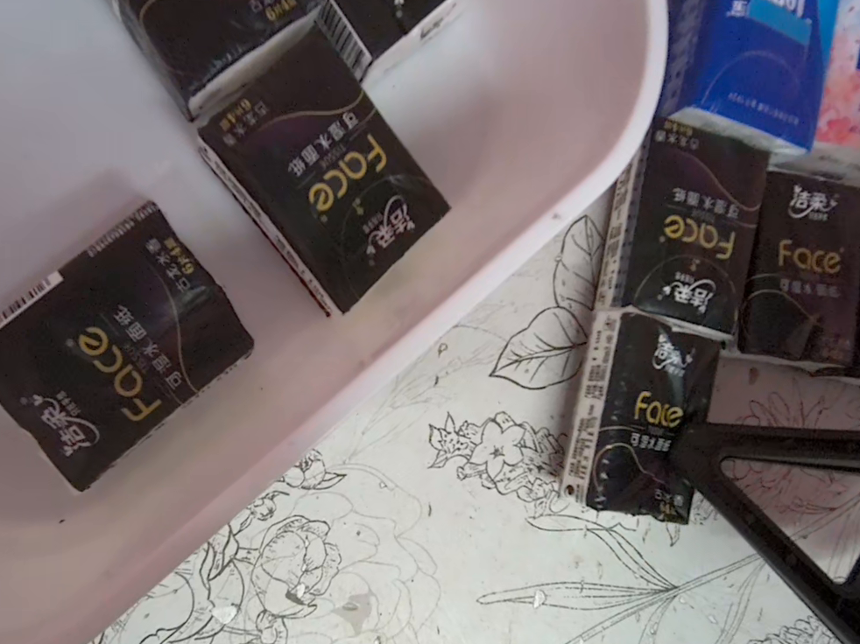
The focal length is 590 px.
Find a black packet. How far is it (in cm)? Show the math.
Pixel: (115, 341)
Edges: (17, 422), (203, 268)
Apparent span = √((203 - 17)² + (422 - 268)²) = 241 px
Real span ≈ 6.1 cm
Depth = focal length × real span / apparent span = 590 × 6.1 / 241 = 14.9 cm
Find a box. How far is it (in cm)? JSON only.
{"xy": [214, 2], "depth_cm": 16.0}
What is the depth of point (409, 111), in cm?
19.8
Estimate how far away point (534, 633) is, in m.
0.217
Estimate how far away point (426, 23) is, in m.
0.176
